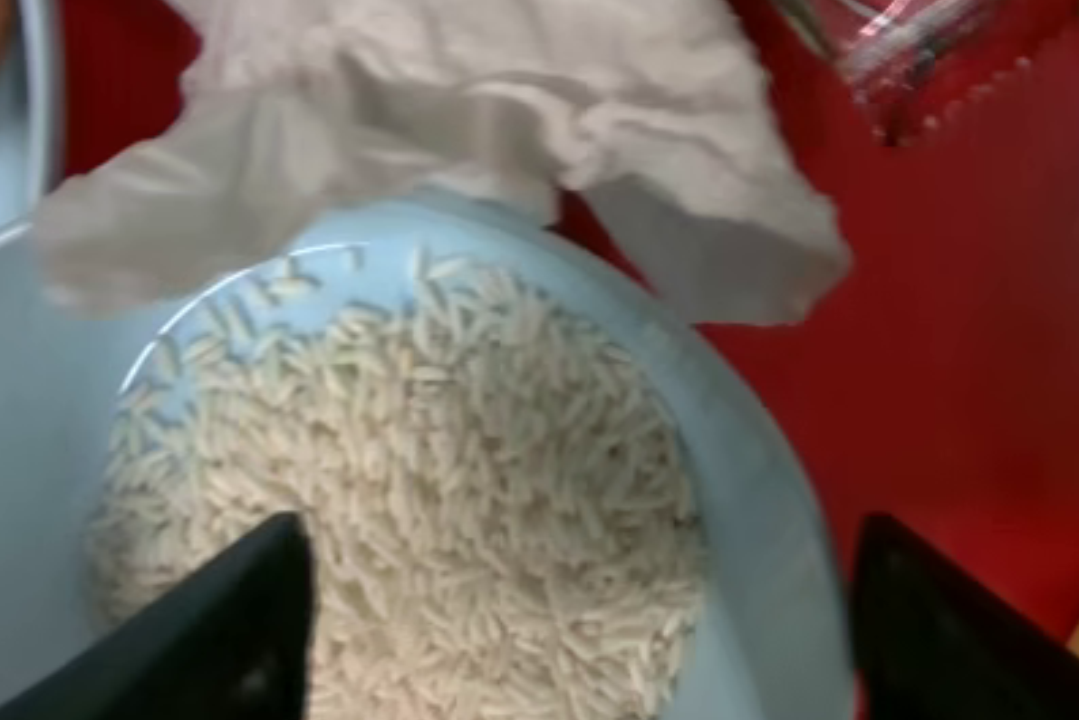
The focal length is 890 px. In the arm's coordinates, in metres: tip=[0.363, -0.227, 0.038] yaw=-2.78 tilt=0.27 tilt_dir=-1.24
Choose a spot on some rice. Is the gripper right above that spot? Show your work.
Rice: at (452, 425)
Where the gripper would land: (580, 470)
Gap right in the image ≈ -0.017 m
Gap up in the image ≈ 0.005 m
Image right, in the arm's axes = (cos(yaw), sin(yaw)) = (cos(-2.78), sin(-2.78)) = (-0.935, -0.354)
Image up, in the arm's axes = (-sin(yaw), cos(yaw)) = (0.354, -0.935)
Move = gap right × image right + gap up × image up = -0.017 × (-0.935, -0.354) + 0.005 × (0.354, -0.935) = (0.018, 0.001) m
Goal = tip + move = (0.363, -0.227) + (0.018, 0.001) = (0.381, -0.226) m
Length of the move = √(0.018² + 0.001²) = 0.018 m
Lined up (within 0.02 m)? 0.018 < 0.02, so yes
